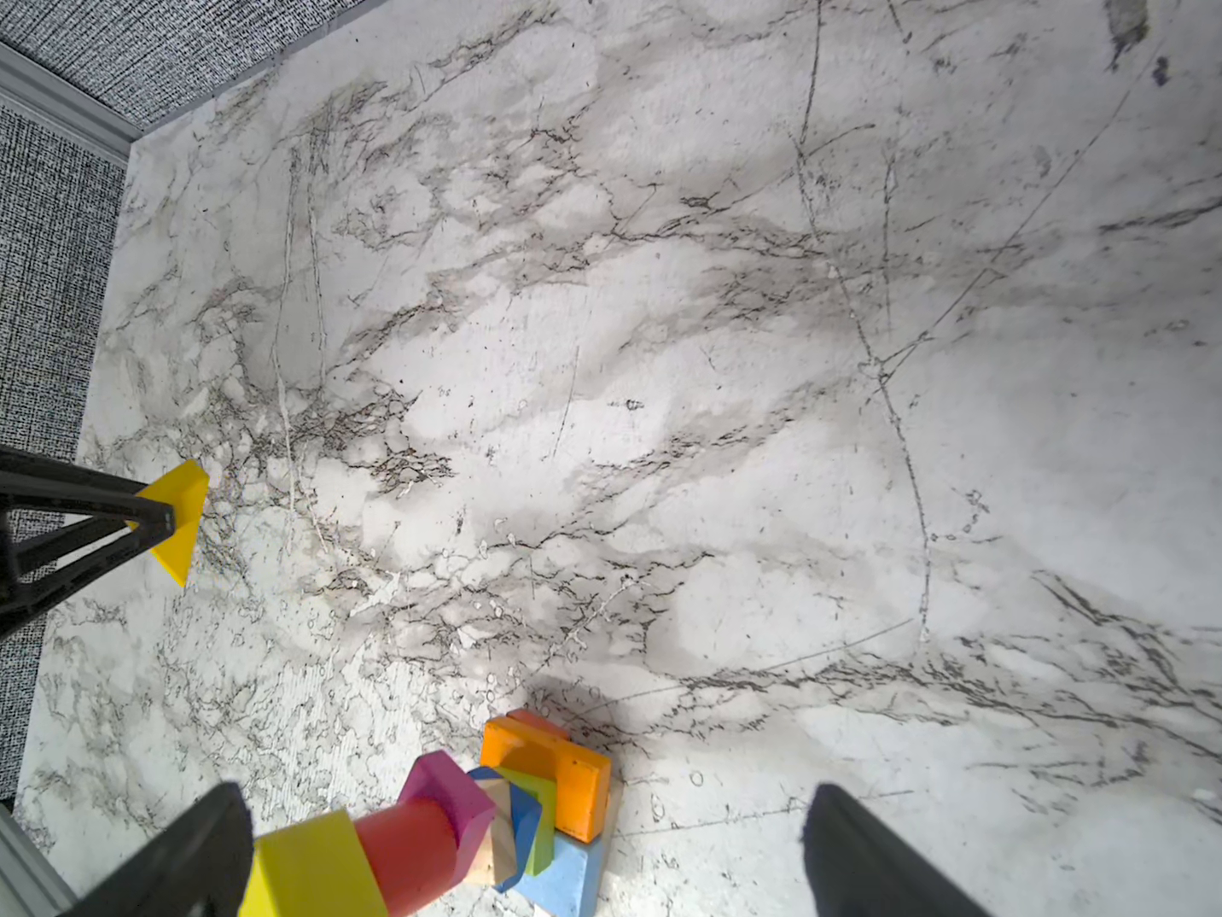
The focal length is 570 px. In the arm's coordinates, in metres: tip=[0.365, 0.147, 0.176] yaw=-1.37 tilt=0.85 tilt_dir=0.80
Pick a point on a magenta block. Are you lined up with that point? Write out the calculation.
Magenta block: pixel (436, 780)
Where the gripper would land if lowered vertically: (744, 700)
Error right in the image ≈ -0.086 m
Error up in the image ≈ -0.021 m
Image right, in the arm's axes = (cos(yaw), sin(yaw)) = (cos(-1.37), sin(-1.37)) = (0.199, -0.980)
Image up, in the arm's axes = (-sin(yaw), cos(yaw)) = (0.980, 0.199)
Move = error right × image right + error up × image up = -0.086 × (0.199, -0.980) + (-0.021) × (0.980, 0.199) = (-0.038, 0.080) m
New position = tip + move = (0.365, 0.147) + (-0.038, 0.080) = (0.327, 0.227) m
Distance to move = √((-0.038)² + 0.080²) = 0.089 m
Lined up (within 0.02 m)? 0.089 ≥ 0.02, so no
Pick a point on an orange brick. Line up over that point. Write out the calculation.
Orange brick: pixel (521, 749)
Where the gripper would land if lowered vertically: (744, 700)
Error right in the image ≈ -0.088 m
Error up in the image ≈ -0.022 m
Image right, in the arm's axes = (cos(yaw), sin(yaw)) = (cos(-1.37), sin(-1.37)) = (0.199, -0.980)
Image up, in the arm's axes = (-sin(yaw), cos(yaw)) = (0.980, 0.199)
Move = error right × image right + error up × image up = -0.088 × (0.199, -0.980) + (-0.022) × (0.980, 0.199) = (-0.039, 0.082) m
New position = tip + move = (0.365, 0.147) + (-0.039, 0.082) = (0.326, 0.229) m
Distance to move = √((-0.039)² + 0.082²) = 0.091 m
Lined up before the move (within 0.02 m)? 0.091 ≥ 0.02, so no
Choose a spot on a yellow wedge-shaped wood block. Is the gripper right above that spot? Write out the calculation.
Yellow wedge-shaped wood block: pixel (180, 488)
Where the gripper would land if lowered vertically: (744, 700)
Error right in the image ≈ -0.241 m
Error up in the image ≈ 0.092 m
Image right, in the arm's axes = (cos(yaw), sin(yaw)) = (cos(-1.37), sin(-1.37)) = (0.199, -0.980)
Image up, in the arm's axes = (-sin(yaw), cos(yaw)) = (0.980, 0.199)
Move = error right × image right + error up × image up = -0.241 × (0.199, -0.980) + 0.092 × (0.980, 0.199) = (0.042, 0.254) m
New position = tip + move = (0.365, 0.147) + (0.042, 0.254) = (0.407, 0.401) m
Distance to move = √(0.042² + 0.254²) = 0.257 m
Lined up (within 0.02 m)? 0.257 ≥ 0.02, so no
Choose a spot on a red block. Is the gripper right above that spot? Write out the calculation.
Red block: pixel (408, 838)
Where the gripper would land if lowered vertically: (744, 700)
Error right in the image ≈ -0.079 m
Error up in the image ≈ -0.032 m
Image right, in the arm's axes = (cos(yaw), sin(yaw)) = (cos(-1.37), sin(-1.37)) = (0.199, -0.980)
Image up, in the arm's axes = (-sin(yaw), cos(yaw)) = (0.980, 0.199)
Move = error right × image right + error up × image up = -0.079 × (0.199, -0.980) + (-0.032) × (0.980, 0.199) = (-0.047, 0.071) m
New position = tip + move = (0.365, 0.147) + (-0.047, 0.071) = (0.318, 0.218) m
Distance to move = √((-0.047)² + 0.071²) = 0.085 m
Lined up (within 0.02 m)? 0.085 ≥ 0.02, so no
